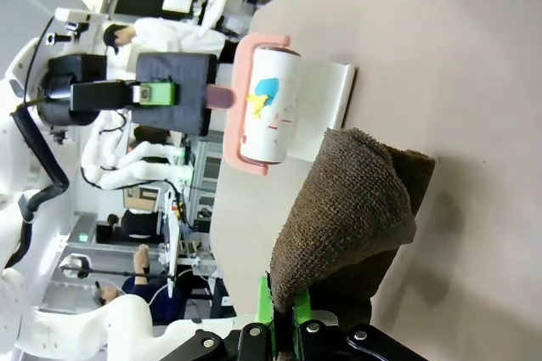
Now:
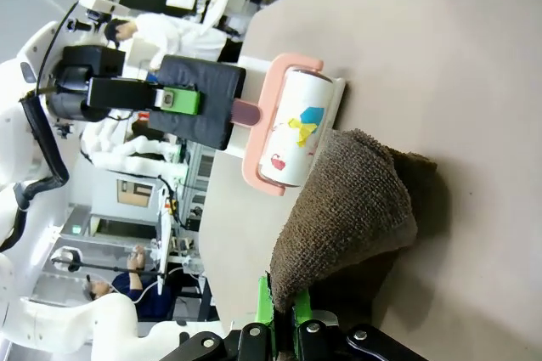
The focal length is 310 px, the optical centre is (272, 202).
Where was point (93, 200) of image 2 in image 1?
[98, 208]
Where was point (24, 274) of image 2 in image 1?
[34, 284]
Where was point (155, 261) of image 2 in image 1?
[164, 264]
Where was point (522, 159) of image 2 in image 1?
[530, 124]
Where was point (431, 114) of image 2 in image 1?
[442, 90]
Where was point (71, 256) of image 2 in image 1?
[80, 262]
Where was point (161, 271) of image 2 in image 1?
[171, 273]
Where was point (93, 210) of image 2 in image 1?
[99, 217]
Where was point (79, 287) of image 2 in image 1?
[89, 294]
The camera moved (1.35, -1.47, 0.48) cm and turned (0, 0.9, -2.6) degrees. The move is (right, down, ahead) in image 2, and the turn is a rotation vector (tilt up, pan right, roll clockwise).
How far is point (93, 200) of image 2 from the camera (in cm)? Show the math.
Same point in image 1: (98, 208)
Lens distortion: too large to triangulate
Depth by eye ≈ 476.2 cm
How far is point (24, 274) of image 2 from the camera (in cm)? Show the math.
Same point in image 1: (34, 284)
Lens distortion: too large to triangulate
Depth by eye ≈ 277.0 cm
